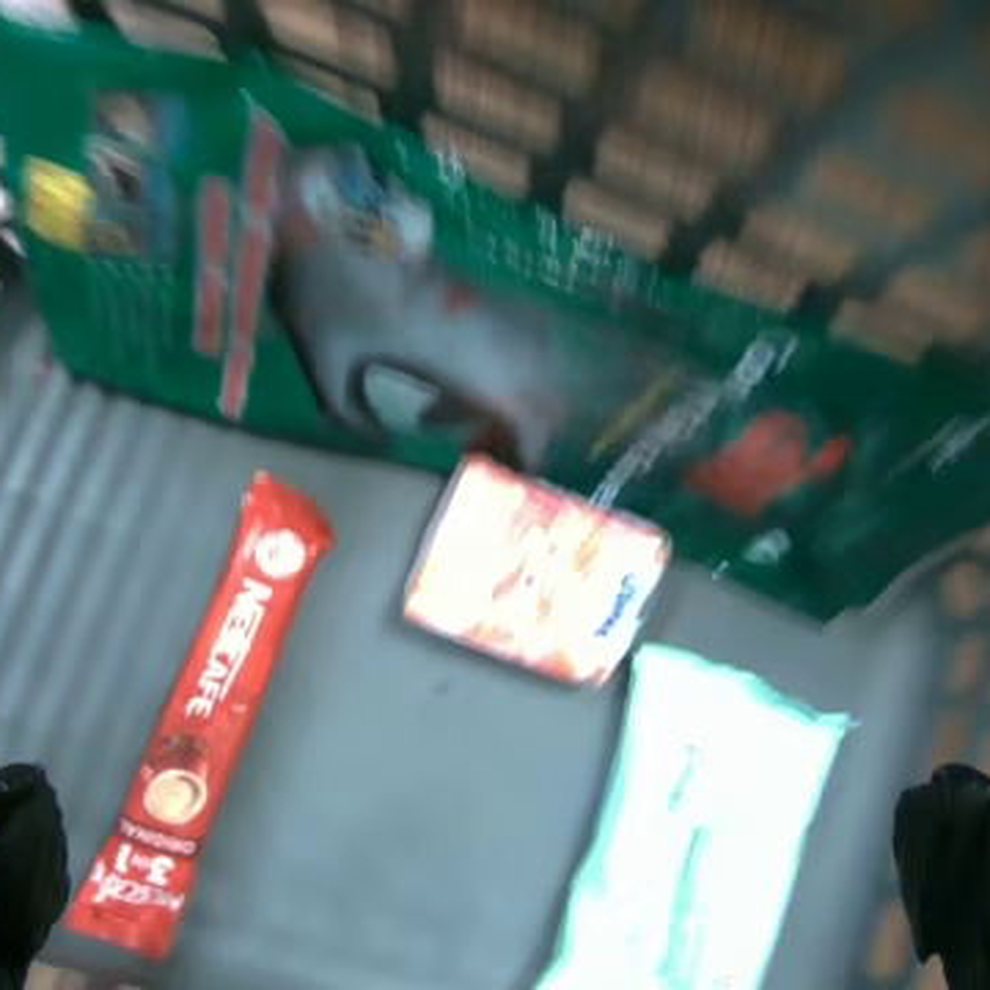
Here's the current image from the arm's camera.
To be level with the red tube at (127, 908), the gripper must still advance 12.0 centimetres.
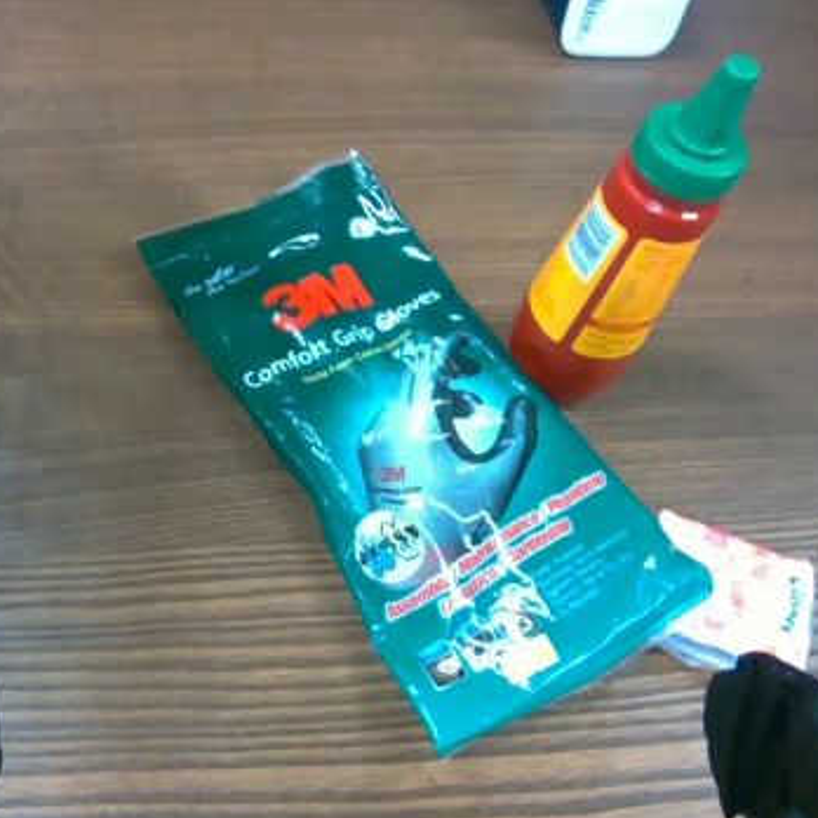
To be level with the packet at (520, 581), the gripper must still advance 18.5 centimetres.
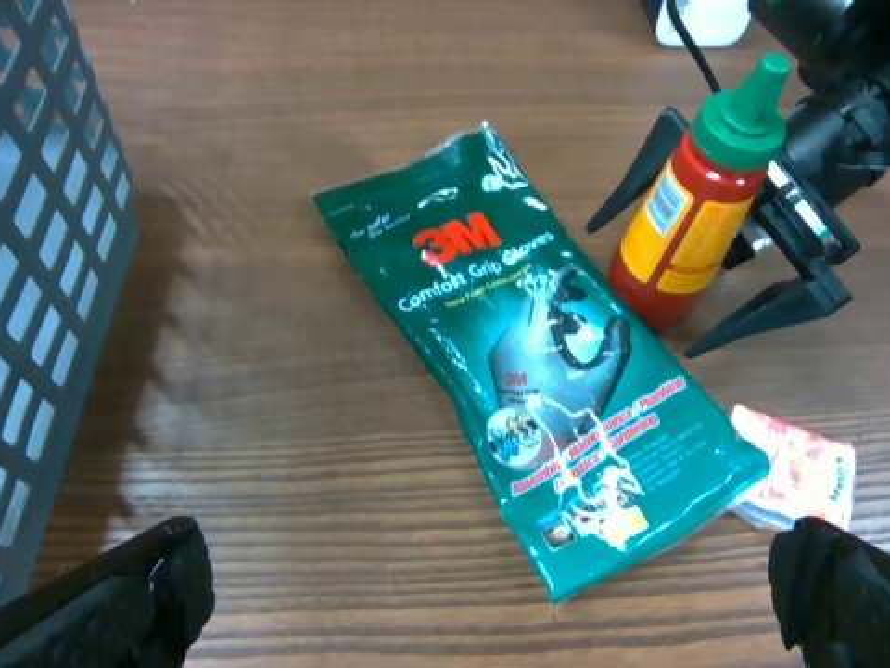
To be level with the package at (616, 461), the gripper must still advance 18.5 centimetres.
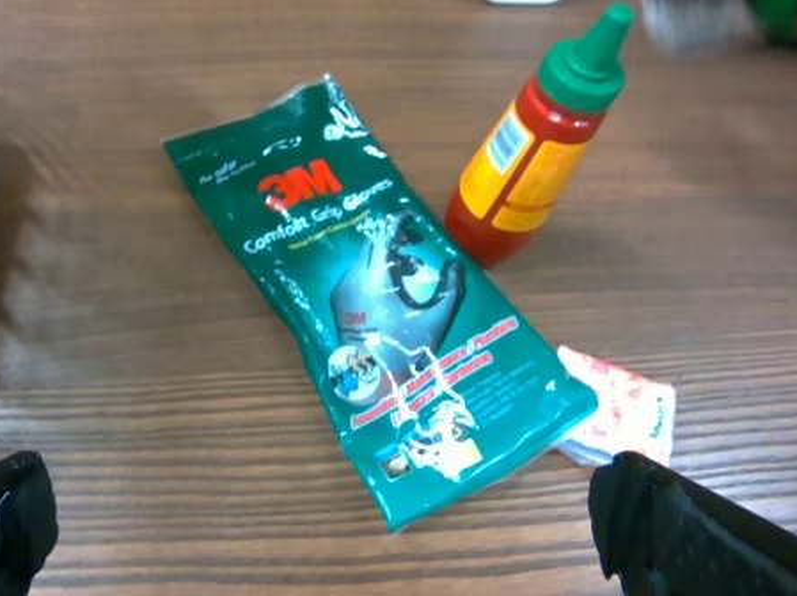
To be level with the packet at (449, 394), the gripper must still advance 18.7 centimetres.
